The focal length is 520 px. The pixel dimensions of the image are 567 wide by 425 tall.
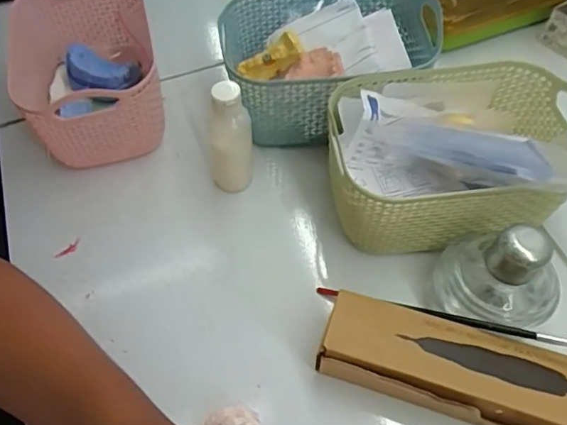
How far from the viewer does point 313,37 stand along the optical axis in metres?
0.46

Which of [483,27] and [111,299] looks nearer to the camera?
[111,299]

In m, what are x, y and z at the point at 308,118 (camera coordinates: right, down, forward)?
(0.020, -0.077, 0.432)

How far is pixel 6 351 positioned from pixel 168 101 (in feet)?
0.98

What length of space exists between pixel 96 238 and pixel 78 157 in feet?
0.25

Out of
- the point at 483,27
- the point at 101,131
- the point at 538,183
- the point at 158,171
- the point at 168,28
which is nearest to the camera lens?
the point at 538,183

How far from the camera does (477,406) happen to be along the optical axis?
31.0 centimetres

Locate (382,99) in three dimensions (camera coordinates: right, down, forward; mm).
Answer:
(75, -86, 409)

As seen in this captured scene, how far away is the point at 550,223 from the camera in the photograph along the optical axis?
436 millimetres

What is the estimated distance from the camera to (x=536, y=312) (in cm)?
33.6

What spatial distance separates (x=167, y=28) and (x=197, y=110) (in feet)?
0.78

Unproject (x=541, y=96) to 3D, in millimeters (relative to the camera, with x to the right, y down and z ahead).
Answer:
(191, -86, 409)

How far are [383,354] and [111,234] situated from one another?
0.24 metres

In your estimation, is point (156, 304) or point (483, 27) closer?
point (156, 304)

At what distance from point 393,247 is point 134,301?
7.95 inches

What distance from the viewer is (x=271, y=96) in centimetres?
41.0

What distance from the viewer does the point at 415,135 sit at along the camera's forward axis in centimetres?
40.8

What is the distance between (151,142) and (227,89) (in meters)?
0.12

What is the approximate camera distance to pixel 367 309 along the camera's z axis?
1.122 feet

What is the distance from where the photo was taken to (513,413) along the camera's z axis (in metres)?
0.31

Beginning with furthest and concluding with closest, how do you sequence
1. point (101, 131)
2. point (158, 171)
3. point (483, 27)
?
point (483, 27)
point (158, 171)
point (101, 131)

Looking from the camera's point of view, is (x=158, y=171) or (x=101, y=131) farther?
(x=158, y=171)

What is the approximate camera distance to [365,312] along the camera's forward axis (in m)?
0.34
